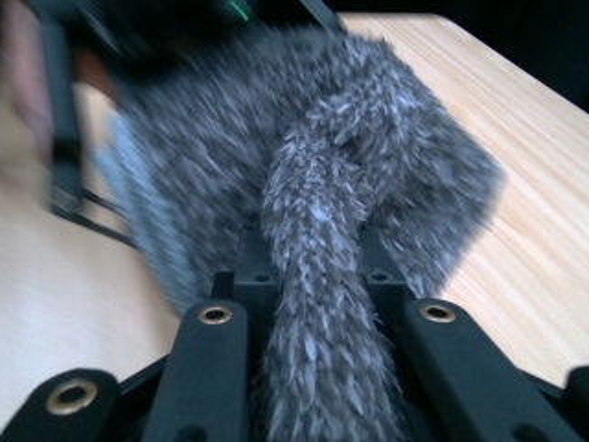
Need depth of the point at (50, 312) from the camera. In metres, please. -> 0.196 m
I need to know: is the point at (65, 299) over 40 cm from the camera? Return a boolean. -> false
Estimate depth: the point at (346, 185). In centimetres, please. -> 9.1 cm
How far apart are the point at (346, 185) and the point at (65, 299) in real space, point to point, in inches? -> 7.1 in
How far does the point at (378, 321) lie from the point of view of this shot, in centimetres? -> 7.7 cm
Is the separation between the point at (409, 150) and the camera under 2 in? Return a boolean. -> false
